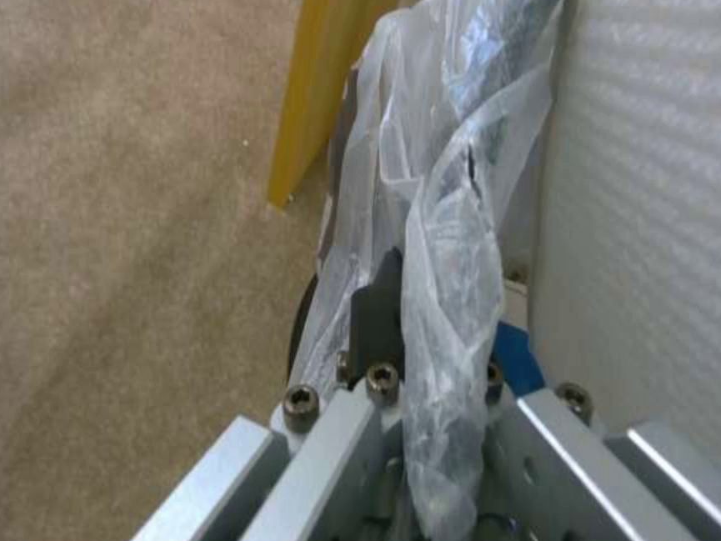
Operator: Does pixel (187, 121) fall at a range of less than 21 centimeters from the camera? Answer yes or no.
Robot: No
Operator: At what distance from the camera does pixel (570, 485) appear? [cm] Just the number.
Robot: 7.1
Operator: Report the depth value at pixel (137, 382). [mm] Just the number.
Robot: 367
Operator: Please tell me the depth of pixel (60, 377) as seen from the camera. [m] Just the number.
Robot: 0.343
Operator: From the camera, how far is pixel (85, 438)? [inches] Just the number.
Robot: 13.0
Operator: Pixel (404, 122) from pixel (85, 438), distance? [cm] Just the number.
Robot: 33.6
